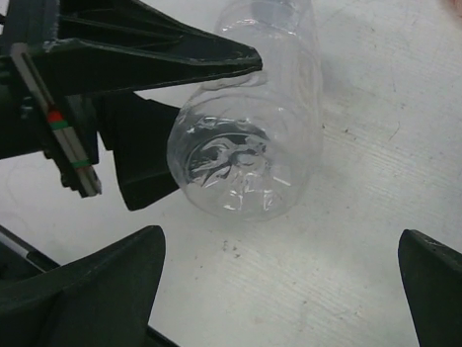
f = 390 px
Gripper needs to go left or right to reach the bottle seen at x=244, y=149? -> left
Suppose you drive the end effector forward by 8 centimetres. Would you still come up short of the bottle seen at x=244, y=149? -> no
